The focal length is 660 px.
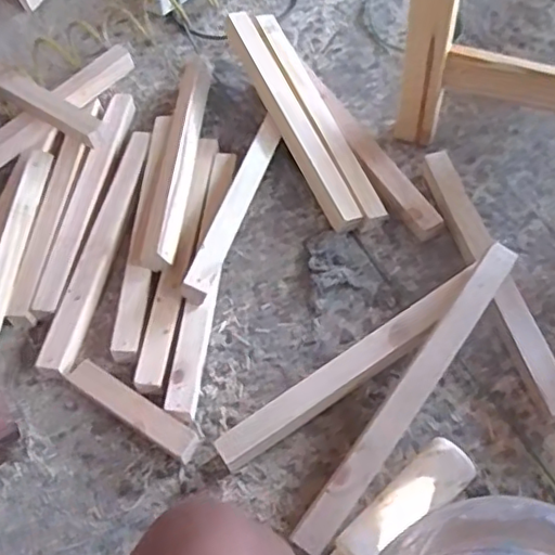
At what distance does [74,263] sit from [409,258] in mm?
486

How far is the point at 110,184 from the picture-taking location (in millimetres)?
1039

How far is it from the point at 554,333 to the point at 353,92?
1.771 ft

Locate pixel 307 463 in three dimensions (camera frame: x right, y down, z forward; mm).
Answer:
(36, 227, 803)

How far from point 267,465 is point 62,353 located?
30.8 centimetres

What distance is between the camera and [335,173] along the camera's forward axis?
103.5 cm

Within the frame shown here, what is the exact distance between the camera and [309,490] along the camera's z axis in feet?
2.575

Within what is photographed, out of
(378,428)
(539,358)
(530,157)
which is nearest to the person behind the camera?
(378,428)

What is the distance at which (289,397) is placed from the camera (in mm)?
807

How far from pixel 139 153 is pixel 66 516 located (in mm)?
568

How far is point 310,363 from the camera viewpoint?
880 mm

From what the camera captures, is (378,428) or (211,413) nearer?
(378,428)

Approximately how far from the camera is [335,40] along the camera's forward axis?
1.249 metres

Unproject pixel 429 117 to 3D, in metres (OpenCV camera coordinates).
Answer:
(0.234, -0.245, 1.039)

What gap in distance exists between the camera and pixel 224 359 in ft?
2.923

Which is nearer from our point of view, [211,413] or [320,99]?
[211,413]

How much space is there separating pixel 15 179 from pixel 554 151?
862 mm

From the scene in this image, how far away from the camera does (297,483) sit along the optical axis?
79.2cm

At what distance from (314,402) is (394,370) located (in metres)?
0.120

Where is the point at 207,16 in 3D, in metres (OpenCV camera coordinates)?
(-0.134, -0.497, 1.277)

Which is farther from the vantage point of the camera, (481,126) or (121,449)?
(481,126)

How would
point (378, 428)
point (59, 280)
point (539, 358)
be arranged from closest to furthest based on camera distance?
point (378, 428), point (539, 358), point (59, 280)

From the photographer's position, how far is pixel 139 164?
1055mm
